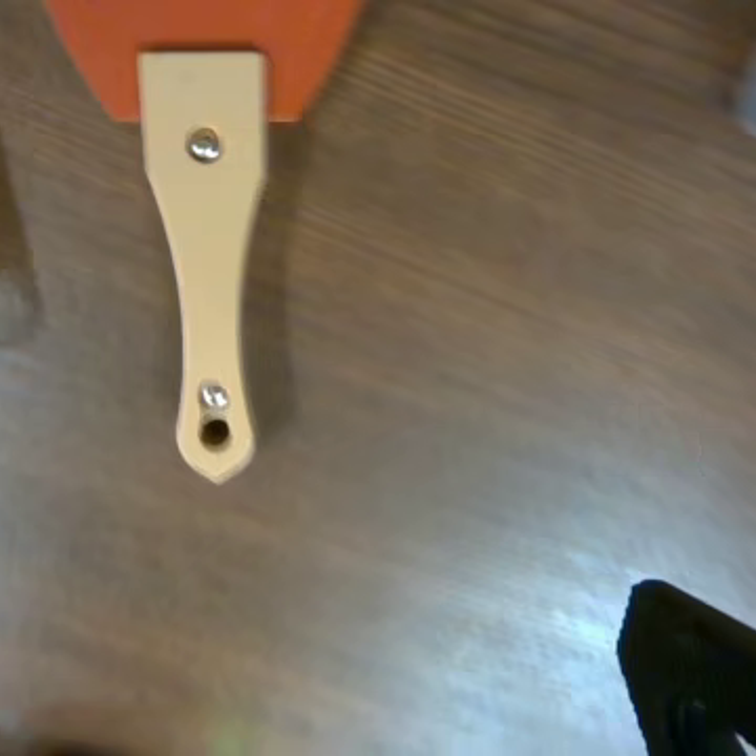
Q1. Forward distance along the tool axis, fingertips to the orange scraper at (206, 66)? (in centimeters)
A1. Measured along the approach axis, the fingertips are short of the orange scraper at (206, 66) by 13.2 centimeters.

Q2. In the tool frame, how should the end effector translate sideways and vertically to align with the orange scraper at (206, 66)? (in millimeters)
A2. To center the orange scraper at (206, 66) on the tool axis, the gripper moves 26 millimeters left and 67 millimeters up.

